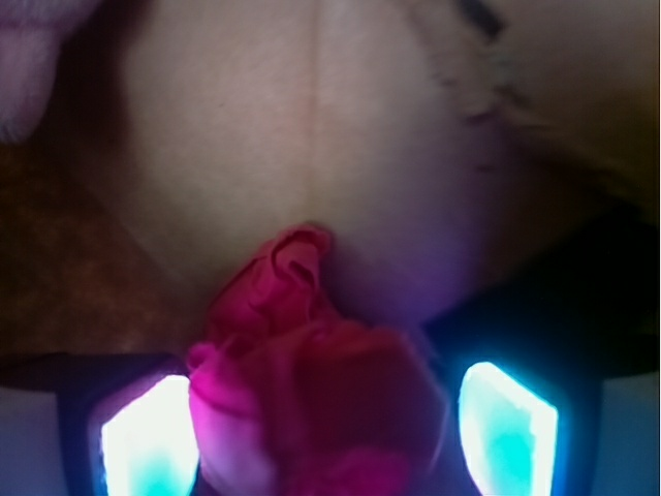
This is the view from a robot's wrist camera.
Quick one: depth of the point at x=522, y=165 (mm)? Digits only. 65
